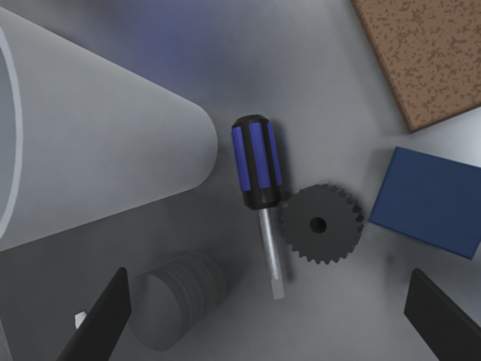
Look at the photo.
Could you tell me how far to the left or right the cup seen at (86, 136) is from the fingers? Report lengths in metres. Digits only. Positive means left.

+0.057

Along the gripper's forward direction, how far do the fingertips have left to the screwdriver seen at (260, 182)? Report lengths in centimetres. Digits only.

3.4

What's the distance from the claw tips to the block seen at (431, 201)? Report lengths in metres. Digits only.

0.068

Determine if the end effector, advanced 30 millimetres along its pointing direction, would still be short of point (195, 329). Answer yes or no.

yes

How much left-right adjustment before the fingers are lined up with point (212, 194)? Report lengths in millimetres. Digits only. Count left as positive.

+27

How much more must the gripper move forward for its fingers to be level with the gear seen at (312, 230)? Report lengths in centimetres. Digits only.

2.2

